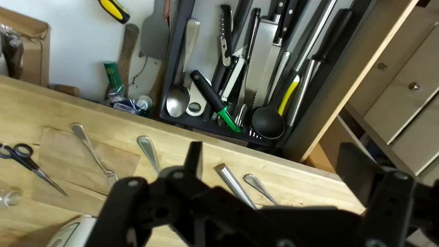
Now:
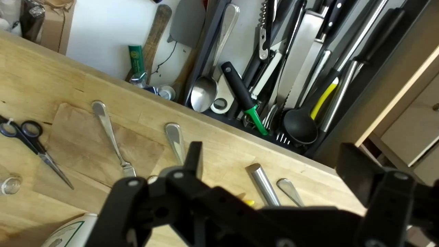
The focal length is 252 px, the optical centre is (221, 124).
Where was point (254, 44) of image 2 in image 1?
[218, 52]
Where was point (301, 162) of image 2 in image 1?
[262, 159]
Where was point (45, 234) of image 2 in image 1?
[48, 235]
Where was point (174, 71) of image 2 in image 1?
[149, 81]
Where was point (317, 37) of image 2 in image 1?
[274, 41]
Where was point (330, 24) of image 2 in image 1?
[284, 29]
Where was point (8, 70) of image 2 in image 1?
out of view
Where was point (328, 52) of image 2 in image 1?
[287, 53]
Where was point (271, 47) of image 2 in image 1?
[234, 53]
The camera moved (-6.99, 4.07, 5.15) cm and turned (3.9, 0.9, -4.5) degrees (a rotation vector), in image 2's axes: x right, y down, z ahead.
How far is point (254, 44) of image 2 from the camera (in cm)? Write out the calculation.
In image 1: (218, 52)
Lens distortion: small
With the camera's turn undone = (218, 52) rotated by (-3.9, -0.9, 4.5) degrees = (219, 70)
Parallax in x = 219 - 254 = -35 px
Pixels from centre = 219 - 221 = -2 px
Depth = (focal length · move right - pixels from centre · move ahead) / parallax = (252 · (-6.99) - (-2) · 5.15) / (-35) = (-1761.48 - (-10.3)) / (-35) = -1751.18 / (-35) = 50.0 cm
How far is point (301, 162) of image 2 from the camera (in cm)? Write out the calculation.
In image 1: (262, 159)
Lens distortion: small
With the camera's turn undone = (262, 159) rotated by (-3.9, -0.9, 4.5) degrees = (255, 180)
Parallax in x = 255 - 301 = -46 px
Pixels from centre = 255 - 221 = 34 px
Depth = (focal length · move right - pixels from centre · move ahead) / parallax = (252 · (-6.99) - 34 · 5.15) / (-46) = (-1761.48 - 175.1) / (-46) = -1936.58 / (-46) = 42.1 cm
